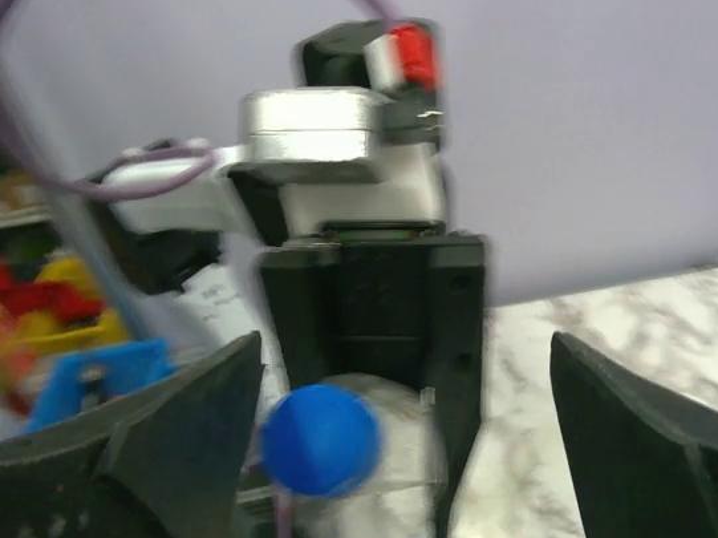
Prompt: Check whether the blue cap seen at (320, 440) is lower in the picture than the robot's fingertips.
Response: yes

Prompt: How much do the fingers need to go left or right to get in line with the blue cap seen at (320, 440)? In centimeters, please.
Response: 2.3 cm left

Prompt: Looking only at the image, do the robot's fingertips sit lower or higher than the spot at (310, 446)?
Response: higher

